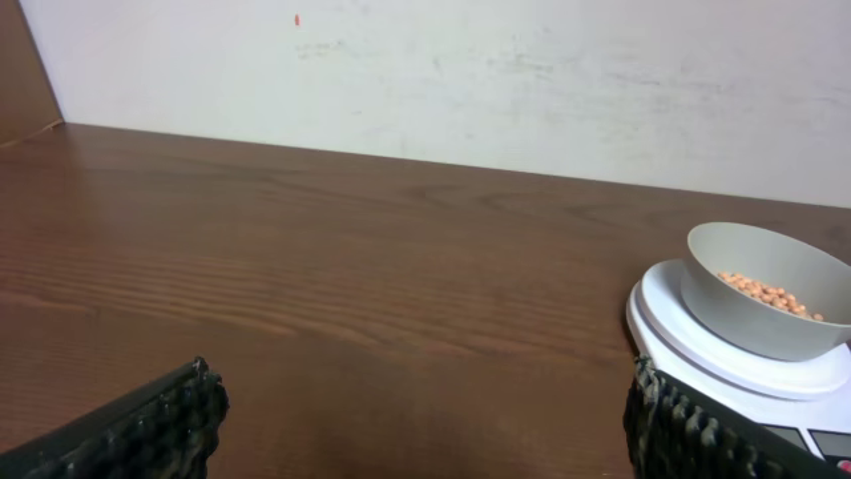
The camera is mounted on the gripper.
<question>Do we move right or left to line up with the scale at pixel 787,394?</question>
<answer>right</answer>
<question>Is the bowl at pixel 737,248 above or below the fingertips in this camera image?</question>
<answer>above</answer>
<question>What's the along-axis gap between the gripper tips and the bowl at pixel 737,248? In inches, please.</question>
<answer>9.4 in</answer>
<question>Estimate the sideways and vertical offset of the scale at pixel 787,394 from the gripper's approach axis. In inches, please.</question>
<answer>right: 9.2 in, down: 5.5 in</answer>
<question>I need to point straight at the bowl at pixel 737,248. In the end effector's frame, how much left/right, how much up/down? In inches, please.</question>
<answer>right: 9.9 in, down: 3.4 in</answer>
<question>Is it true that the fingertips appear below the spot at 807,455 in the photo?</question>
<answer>no</answer>
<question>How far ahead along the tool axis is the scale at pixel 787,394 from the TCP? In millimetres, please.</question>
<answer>134 mm</answer>
